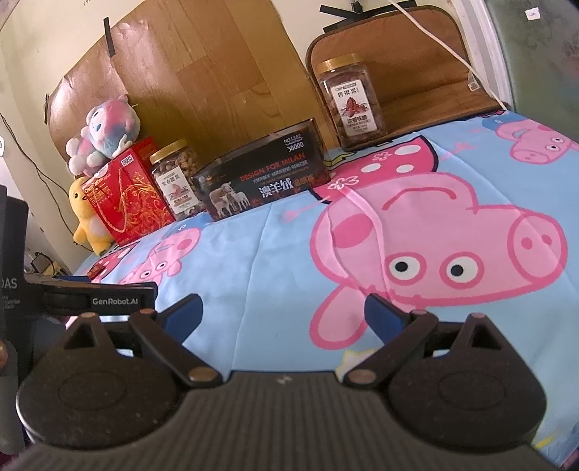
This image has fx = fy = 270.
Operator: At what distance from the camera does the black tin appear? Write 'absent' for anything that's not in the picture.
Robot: Around 382 millimetres.
